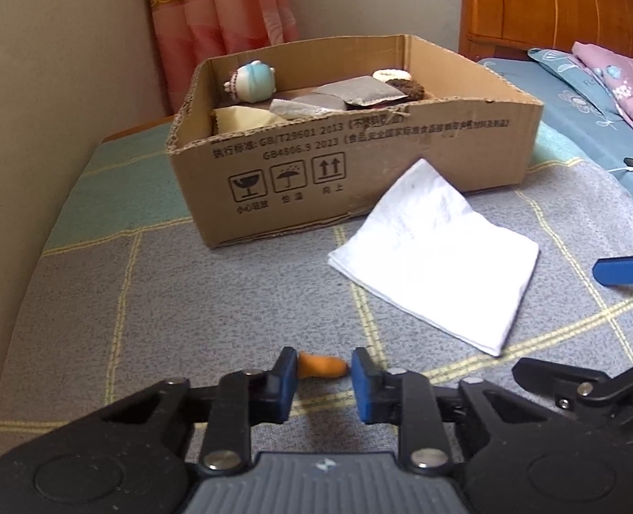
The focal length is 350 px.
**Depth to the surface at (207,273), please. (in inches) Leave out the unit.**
8.3

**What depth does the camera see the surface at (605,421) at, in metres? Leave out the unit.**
0.082

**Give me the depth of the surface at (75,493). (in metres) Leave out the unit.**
0.040

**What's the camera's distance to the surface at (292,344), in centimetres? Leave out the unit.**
17.6

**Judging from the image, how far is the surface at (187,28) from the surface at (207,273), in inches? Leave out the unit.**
26.9

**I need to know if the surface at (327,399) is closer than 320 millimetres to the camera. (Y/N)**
Y.

